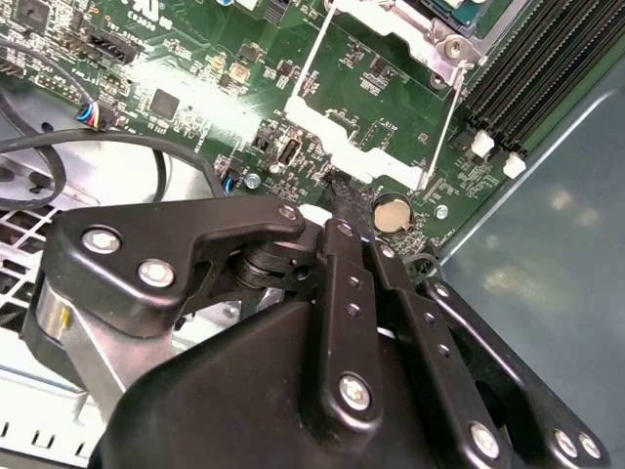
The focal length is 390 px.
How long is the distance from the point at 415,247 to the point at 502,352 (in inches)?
4.71

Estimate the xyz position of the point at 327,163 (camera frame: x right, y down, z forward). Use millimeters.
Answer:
(8, -34, 192)

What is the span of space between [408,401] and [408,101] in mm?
139

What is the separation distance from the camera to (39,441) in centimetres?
17.1

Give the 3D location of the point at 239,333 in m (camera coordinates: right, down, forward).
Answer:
(-0.013, 0.019, 0.072)

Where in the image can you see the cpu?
(467, 9)

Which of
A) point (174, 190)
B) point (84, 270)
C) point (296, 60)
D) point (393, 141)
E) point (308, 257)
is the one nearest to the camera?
point (84, 270)

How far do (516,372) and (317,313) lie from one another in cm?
5.6

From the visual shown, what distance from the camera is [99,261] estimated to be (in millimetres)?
66

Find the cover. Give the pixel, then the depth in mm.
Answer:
(322, 127), 136 mm

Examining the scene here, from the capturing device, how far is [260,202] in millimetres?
112

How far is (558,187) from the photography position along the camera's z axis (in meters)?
0.171

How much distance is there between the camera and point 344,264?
0.327ft

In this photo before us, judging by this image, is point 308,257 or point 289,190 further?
point 289,190

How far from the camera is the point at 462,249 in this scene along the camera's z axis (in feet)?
0.685

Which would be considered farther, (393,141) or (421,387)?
(393,141)

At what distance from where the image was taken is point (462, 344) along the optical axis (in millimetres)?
108

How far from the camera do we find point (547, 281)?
16.9 cm

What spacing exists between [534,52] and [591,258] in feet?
0.296
